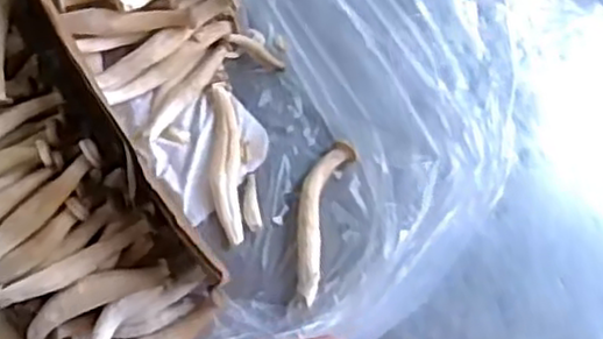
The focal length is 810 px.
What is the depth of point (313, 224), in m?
0.589
